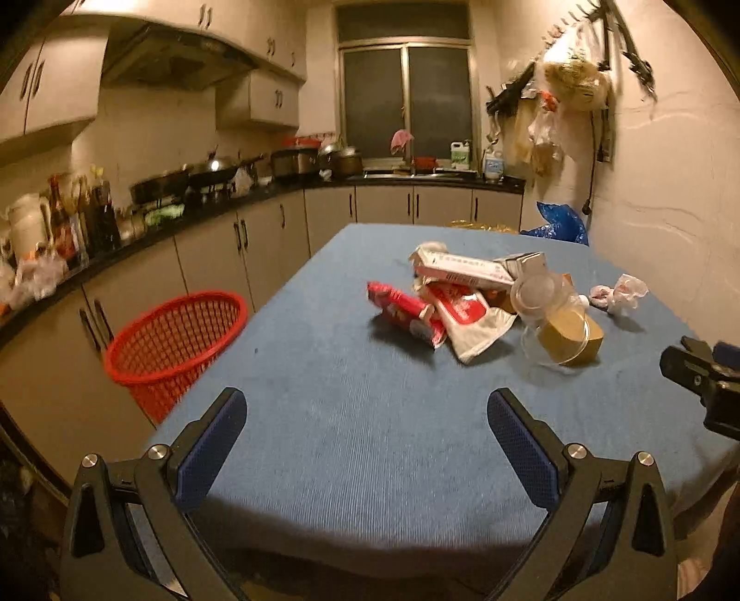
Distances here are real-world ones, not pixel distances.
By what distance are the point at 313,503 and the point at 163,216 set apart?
3.440 ft

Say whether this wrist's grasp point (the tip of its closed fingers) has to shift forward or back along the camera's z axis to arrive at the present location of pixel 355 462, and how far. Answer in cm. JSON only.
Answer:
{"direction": "forward", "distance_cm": 2.7}

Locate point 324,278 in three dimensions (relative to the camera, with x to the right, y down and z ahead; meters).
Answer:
(-0.063, -0.043, 0.415)

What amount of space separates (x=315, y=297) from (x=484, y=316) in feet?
0.681

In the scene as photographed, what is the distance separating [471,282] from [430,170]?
1.975 meters

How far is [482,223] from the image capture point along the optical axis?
161.2 cm

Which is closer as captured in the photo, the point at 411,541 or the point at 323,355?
the point at 411,541

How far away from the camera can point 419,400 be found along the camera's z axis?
204 millimetres

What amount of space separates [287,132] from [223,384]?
2.447m

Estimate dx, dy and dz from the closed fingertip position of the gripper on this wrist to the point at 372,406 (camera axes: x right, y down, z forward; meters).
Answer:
(0.004, 0.039, 0.070)

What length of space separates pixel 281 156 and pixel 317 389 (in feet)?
6.071

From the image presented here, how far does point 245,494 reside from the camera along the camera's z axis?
0.131m

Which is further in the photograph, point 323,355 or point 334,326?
point 334,326

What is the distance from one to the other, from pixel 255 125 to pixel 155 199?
1137mm

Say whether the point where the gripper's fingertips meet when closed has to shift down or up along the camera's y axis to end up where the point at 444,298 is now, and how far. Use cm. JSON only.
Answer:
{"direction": "up", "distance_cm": 4.3}

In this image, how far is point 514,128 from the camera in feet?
4.131

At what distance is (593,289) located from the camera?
33.3 centimetres

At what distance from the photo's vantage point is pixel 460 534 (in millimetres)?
109

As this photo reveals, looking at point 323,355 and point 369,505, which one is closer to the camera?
point 369,505

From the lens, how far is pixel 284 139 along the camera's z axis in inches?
80.82

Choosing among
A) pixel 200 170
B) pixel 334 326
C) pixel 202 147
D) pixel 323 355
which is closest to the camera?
pixel 323 355

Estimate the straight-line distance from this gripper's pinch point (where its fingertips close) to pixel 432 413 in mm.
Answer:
88

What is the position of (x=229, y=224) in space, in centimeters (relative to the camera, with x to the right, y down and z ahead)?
(-58.4, -35.0, 106.4)

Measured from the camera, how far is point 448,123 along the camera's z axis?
184.8cm

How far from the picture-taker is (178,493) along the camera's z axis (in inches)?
2.01

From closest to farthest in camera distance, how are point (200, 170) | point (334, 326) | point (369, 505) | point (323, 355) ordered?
point (369, 505), point (323, 355), point (334, 326), point (200, 170)

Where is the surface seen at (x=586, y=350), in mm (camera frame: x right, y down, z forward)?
(216, 43, 216)
